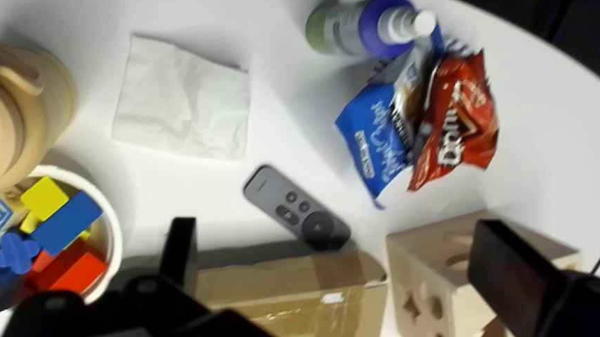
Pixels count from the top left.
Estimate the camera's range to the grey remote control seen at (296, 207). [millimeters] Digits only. 575
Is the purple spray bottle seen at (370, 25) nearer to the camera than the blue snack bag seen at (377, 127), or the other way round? purple spray bottle
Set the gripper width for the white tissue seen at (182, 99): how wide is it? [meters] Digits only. 0.131
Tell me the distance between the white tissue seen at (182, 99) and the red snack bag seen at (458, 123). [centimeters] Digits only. 27.4
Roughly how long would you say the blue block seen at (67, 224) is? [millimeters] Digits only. 61
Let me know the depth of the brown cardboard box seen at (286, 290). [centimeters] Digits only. 52.3
